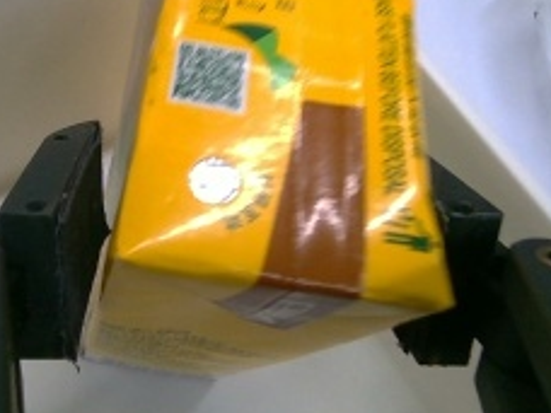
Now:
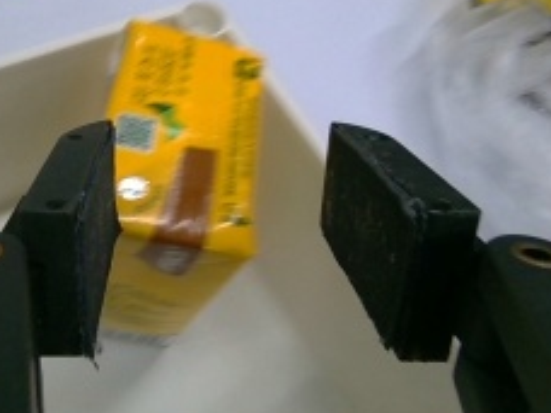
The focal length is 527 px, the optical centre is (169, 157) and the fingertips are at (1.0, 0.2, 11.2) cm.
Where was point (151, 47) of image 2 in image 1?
out of view
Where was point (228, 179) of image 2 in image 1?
[385, 163]
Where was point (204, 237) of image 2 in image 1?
[357, 275]
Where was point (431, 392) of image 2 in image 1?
out of view
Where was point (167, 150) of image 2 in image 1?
[271, 109]
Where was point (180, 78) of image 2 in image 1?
out of view
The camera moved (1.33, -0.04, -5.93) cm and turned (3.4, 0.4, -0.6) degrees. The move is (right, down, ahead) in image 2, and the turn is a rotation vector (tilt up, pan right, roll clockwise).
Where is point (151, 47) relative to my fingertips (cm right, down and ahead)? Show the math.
In image 1: out of view, so can't triangulate
Estimated depth ≈ 14.3 cm
Right of the camera = (x − centre x) × depth / focal length = (151 − 169) × 14.3 / 527 = -0.5 cm
Down from the camera = (y − centre y) × depth / focal length = (47 − 157) × 14.3 / 527 = -3.0 cm
From the fingertips = (right, down, depth) − fingertips = (-0.5, -3.0, 14.3) − (1.0, 0.2, 11.2) = (-1.5, -3.2, 3.1) cm
Would closing now pinch that exact spot? no
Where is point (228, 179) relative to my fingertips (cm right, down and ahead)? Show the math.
In image 1: (385, 163)
Lens distortion: small
With the camera's turn undone = (385, 163) rotated by (-3.4, -0.4, 0.6) degrees = (381, 197)
Parallax in x = 381 − 228 = 153 px
Pixels from centre = 381 − 169 = 212 px
Depth = (focal length × move right − pixels from centre × move ahead) / parallax = (527 × 1.33 − 212 × (-5.93)) / 153 = (700.91 − (-1257.16)) / 153 = 1958.07 / 153 = 12.8 cm
Right of the camera = (x − centre x) × depth / focal length = (228 − 169) × 12.8 / 527 = 1.4 cm
Down from the camera = (y − centre y) × depth / focal length = (179 − 157) × 12.8 / 527 = 0.5 cm
From the fingertips = (right, down, depth) − fingertips = (1.4, 0.5, 12.8) − (1.0, 0.2, 11.2) = (0.4, 0.3, 1.6) cm
Would closing now pinch that exact spot? maybe
